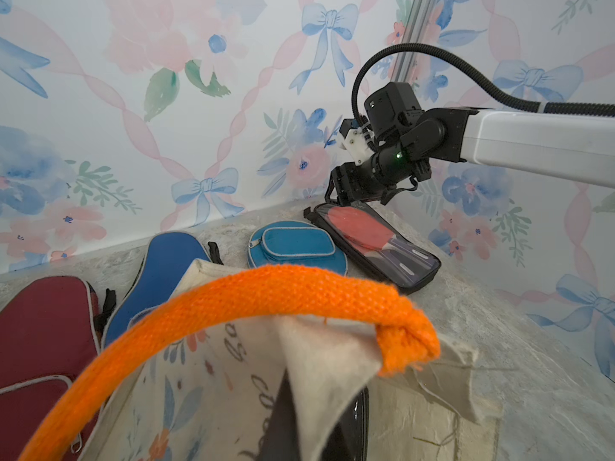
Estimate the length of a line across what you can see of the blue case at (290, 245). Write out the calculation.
Real size ~ 17.9 cm
Opposite edges: (249, 242), (340, 249)
Size in pixels = sqrt((340 - 249)**2 + (249 - 242)**2) = 91 px
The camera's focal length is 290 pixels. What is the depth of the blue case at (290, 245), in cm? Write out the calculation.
Distance from the camera = focal length * real size / size in pixels = 290 * 17.9 / 91 = 57.0 cm
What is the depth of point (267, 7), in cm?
50.0
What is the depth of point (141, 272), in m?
0.45
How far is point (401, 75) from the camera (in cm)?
73.7
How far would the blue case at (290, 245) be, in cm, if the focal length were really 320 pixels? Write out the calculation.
Distance from the camera = focal length * real size / size in pixels = 320 * 17.9 / 91 = 62.9 cm
